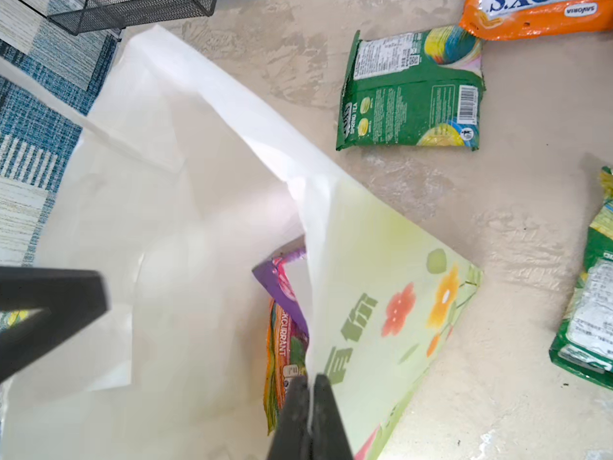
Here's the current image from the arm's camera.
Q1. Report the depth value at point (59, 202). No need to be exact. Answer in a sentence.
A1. Point (59, 202) sits about 16 cm away.

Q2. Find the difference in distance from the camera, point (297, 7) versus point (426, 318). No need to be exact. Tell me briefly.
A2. Close to 29 cm.

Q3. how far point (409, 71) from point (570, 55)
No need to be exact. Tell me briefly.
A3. Straight line: 15 cm.

